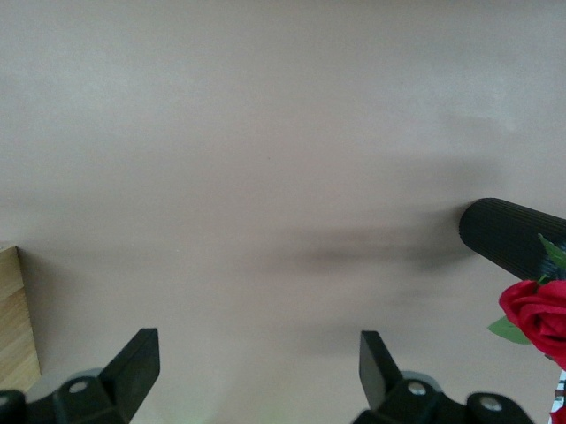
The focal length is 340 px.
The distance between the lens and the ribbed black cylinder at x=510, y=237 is 448 mm.
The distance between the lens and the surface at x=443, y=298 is 617 mm.
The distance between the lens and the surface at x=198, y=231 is 575 mm.
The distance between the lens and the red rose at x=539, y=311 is 237 mm.
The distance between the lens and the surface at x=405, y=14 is 503 mm.
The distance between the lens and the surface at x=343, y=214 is 575 mm.
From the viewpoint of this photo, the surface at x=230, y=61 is 513 mm away.
